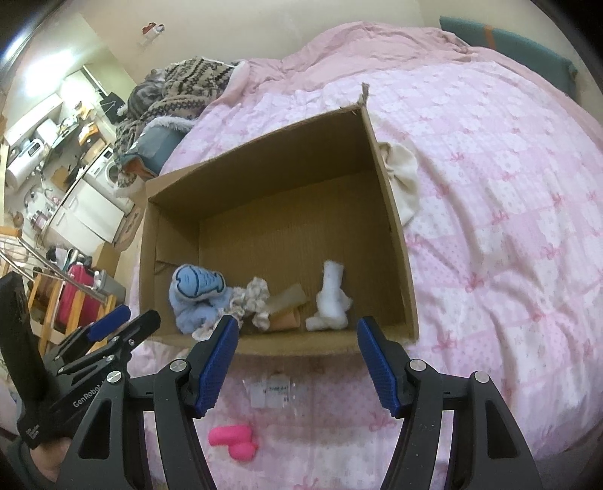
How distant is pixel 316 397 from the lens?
196 millimetres

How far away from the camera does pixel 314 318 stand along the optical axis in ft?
0.769

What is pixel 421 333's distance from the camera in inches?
7.40

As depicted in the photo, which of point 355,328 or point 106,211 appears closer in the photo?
point 355,328

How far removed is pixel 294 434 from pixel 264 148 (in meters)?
0.280

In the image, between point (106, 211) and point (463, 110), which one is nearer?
point (463, 110)

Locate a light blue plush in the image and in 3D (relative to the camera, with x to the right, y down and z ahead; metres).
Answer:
(195, 293), at (-0.118, 0.037, 0.242)

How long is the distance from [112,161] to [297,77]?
262.8 centimetres

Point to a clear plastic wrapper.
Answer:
(273, 392)

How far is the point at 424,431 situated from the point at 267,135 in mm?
220

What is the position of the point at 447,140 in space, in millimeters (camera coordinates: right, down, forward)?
(246, -202, 290)

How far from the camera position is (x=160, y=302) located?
254 millimetres

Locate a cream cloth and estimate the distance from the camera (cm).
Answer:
[405, 178], 26.2 cm

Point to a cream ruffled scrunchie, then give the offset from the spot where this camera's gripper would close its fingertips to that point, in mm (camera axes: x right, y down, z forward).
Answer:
(253,298), offset (-51, 3, 115)

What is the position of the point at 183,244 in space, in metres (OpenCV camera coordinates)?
(-0.169, -0.025, 0.306)

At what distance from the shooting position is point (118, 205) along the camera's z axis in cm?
211.5

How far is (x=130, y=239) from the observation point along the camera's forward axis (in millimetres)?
1836

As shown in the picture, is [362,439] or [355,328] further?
[355,328]

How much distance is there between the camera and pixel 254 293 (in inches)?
9.80

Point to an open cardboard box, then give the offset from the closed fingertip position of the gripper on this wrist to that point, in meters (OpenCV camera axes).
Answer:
[391, 211], offset (0.058, -0.069, 0.010)

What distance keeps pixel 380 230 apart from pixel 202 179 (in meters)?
0.203

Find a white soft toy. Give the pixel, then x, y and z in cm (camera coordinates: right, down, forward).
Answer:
[329, 302], at (2.8, 3.8, 21.3)

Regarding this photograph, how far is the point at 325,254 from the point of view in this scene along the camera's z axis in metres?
0.251
